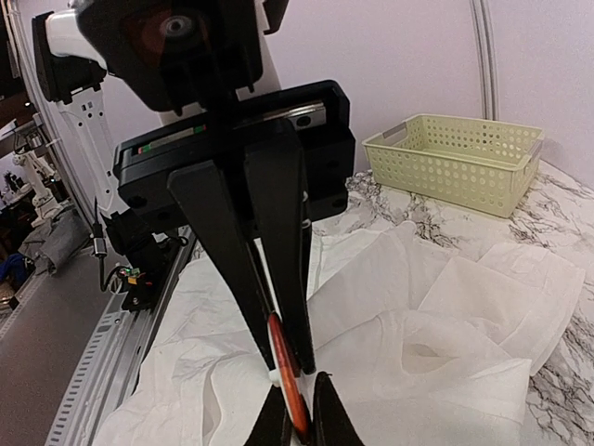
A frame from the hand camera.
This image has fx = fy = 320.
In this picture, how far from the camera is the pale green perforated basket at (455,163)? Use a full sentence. Along the camera's viewing axis, the pale green perforated basket at (455,163) is 41.5 cm out.
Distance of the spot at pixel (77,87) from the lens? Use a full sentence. In this image, the depth of the spot at pixel (77,87) is roughly 32.2 cm.
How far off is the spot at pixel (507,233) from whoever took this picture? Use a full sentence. In this image, the depth of the spot at pixel (507,233) is roughly 36.8 cm.
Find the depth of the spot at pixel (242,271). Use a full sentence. In camera coordinates, the spot at pixel (242,271) has a depth of 9.8 cm.
